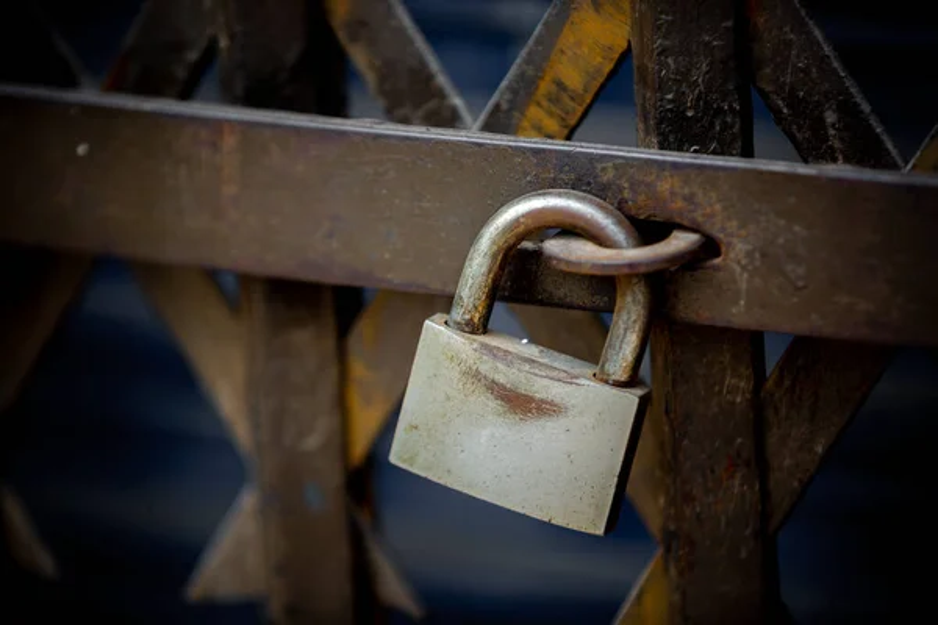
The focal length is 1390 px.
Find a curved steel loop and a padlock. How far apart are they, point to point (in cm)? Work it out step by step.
Curved steel loop: at (580, 224), depth ≈ 29.9 cm
Padlock: at (526, 385), depth ≈ 30.0 cm
Difference in the image plane ≈ 3.7 cm
Depth difference = 30.0 - 29.9 = 0.1 cm
Straight-line distance = sqrt(difference in the image plane^2 + depth difference^2) = sqrt(3.7^2 + 0.1^2) = 3.7 cm
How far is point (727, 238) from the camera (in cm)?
30.4
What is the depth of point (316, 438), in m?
0.390
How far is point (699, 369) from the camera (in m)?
0.329
